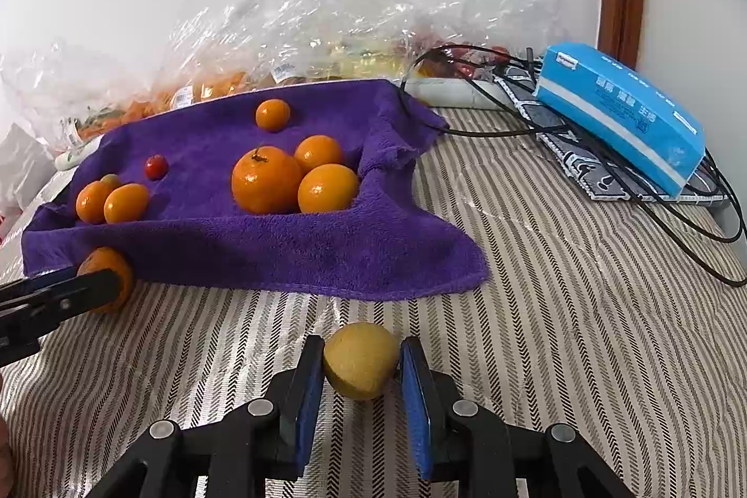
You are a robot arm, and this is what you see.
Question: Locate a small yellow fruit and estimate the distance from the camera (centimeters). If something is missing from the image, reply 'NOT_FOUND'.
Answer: (359, 359), 10.4 cm

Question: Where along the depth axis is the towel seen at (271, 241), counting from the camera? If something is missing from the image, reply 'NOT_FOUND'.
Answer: Maybe 14.5 cm.

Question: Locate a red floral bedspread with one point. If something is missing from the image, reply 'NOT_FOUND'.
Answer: NOT_FOUND

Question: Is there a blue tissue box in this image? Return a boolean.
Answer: true

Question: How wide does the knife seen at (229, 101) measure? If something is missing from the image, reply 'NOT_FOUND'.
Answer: NOT_FOUND

